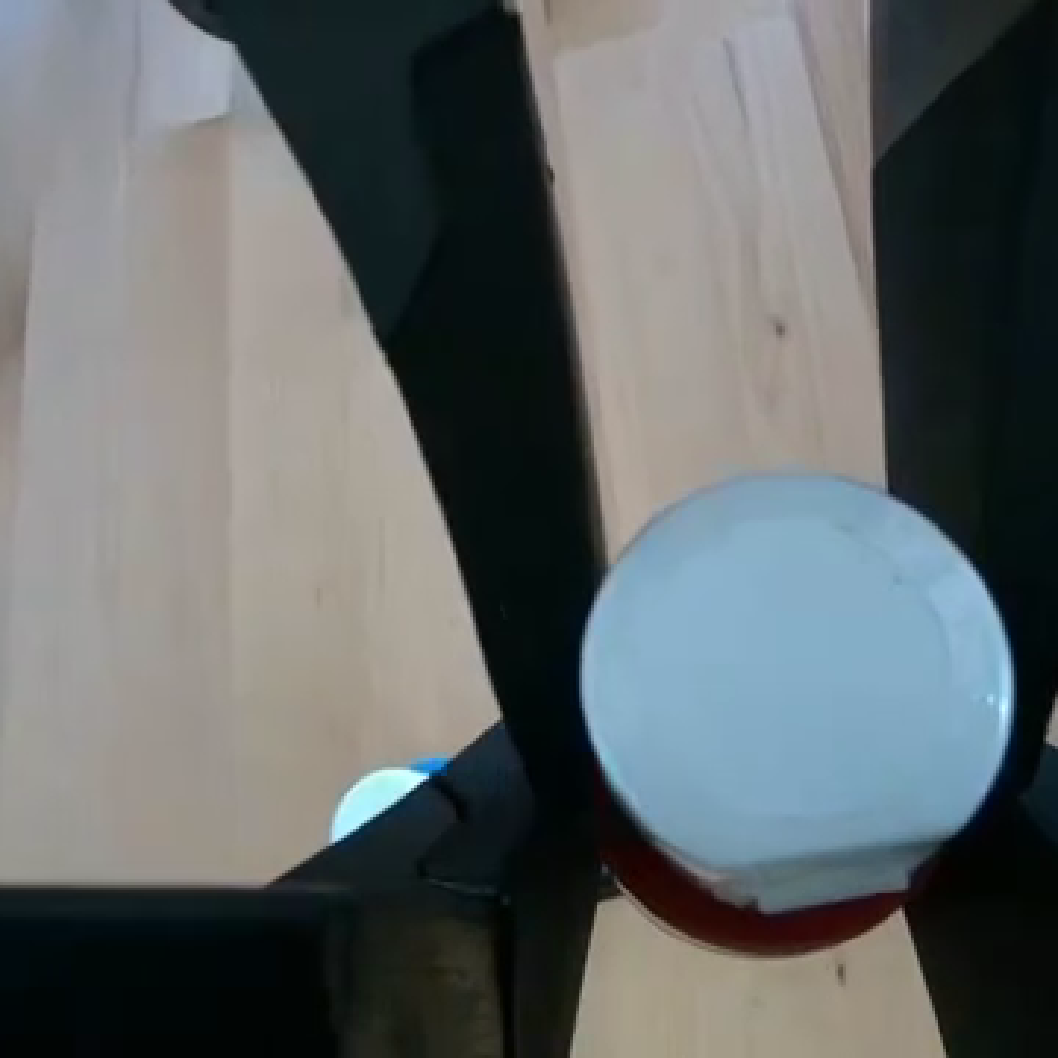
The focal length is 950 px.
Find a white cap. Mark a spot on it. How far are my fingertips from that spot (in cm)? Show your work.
Where the fingertips would meet: at (738, 704), depth ~ 11.0 cm
White cap: at (794, 645), depth ~ 5.8 cm
Forward = object depth - fingertip depth = 5.8 - 11.0 = -5.2 cm
Right of the fingertips ~ -0.1 cm
Down from the fingertips ~ -1.3 cm
Straight-line distance = sqrt(forward**2 + right**2 + down**2) = sqrt((-5.2)**2 + (-0.1)**2 + (-1.3)**2) = 5.4 cm
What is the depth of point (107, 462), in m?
0.379
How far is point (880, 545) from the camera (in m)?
0.061
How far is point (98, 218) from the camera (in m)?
0.424
